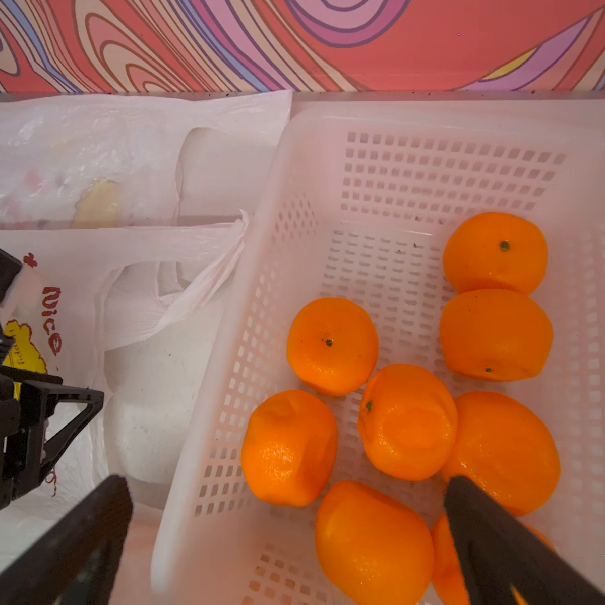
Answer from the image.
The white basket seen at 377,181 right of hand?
Yes
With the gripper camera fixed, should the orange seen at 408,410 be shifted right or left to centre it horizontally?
left
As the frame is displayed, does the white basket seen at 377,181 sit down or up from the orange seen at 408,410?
up
